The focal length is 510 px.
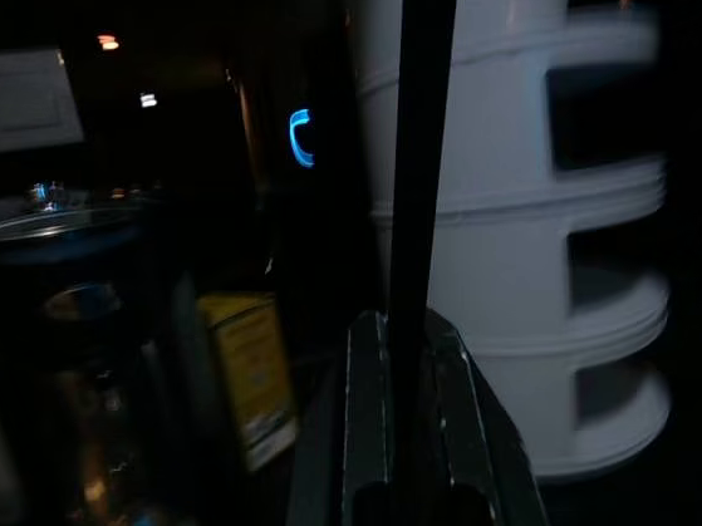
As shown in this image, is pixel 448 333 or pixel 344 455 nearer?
pixel 344 455

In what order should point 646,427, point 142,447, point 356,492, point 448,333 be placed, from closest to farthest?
point 356,492 → point 448,333 → point 142,447 → point 646,427

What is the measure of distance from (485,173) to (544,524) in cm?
30.2

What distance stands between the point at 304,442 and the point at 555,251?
1.002ft

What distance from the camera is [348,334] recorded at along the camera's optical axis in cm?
9.1

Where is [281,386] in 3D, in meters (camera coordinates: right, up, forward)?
(-0.061, -0.109, 0.451)

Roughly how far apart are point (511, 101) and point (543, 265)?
111mm

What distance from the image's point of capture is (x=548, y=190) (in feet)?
1.080

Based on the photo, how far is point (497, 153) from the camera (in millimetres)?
334

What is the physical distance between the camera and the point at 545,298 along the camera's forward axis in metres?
0.346

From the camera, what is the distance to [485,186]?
0.343m

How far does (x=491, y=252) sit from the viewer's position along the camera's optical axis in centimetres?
35.4

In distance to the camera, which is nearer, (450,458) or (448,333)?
(450,458)

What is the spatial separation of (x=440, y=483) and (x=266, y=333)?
0.385 m

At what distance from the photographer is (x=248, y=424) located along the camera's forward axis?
0.423 m

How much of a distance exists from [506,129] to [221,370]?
0.917 feet

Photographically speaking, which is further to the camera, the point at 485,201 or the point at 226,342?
the point at 226,342

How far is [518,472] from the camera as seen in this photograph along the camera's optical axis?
6.7 cm

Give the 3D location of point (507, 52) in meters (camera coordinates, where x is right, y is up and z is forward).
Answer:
(0.103, 0.138, 0.331)

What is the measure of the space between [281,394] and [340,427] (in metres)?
0.394

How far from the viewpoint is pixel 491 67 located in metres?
0.332

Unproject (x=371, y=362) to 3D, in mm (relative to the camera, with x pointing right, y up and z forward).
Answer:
(3, -16, 83)

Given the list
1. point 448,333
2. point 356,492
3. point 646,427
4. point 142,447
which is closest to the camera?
point 356,492
